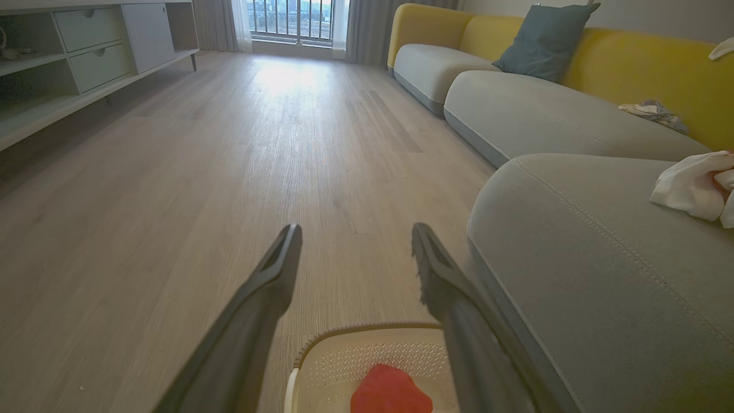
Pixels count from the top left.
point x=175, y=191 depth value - 919 mm
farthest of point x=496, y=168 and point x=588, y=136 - Point x=496, y=168
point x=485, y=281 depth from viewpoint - 688 mm
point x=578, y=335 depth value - 415 mm
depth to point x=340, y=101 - 1947 mm
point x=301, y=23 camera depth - 3219 mm
